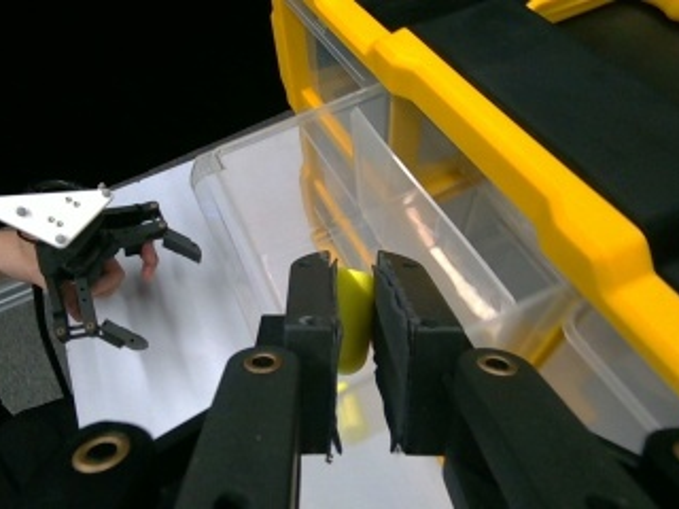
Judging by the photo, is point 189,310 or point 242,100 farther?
point 242,100

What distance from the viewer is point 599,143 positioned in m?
0.148

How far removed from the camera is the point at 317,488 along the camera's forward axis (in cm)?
38.4

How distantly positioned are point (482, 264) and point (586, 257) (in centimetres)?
3.3

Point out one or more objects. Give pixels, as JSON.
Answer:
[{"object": "pulled-out clear drawer", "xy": [251, 213]}]

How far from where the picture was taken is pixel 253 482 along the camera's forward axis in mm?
46

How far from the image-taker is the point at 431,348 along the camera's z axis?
0.072 metres

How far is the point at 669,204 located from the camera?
0.434 ft

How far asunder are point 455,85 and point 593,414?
12.9 centimetres

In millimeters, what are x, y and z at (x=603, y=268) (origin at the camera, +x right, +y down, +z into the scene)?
(70, 4, 127)

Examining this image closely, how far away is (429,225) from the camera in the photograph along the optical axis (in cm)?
18.3

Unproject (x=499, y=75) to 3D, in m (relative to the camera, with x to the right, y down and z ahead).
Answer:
(0.058, -0.065, 0.172)

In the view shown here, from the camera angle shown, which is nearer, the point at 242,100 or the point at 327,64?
the point at 327,64

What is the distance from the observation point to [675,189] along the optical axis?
0.135 metres

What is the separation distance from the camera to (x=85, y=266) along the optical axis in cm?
38.3

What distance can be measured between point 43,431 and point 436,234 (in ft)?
1.704

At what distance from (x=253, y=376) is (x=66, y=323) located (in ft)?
1.233

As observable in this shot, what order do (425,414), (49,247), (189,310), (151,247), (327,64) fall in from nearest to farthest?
1. (425,414)
2. (327,64)
3. (49,247)
4. (151,247)
5. (189,310)
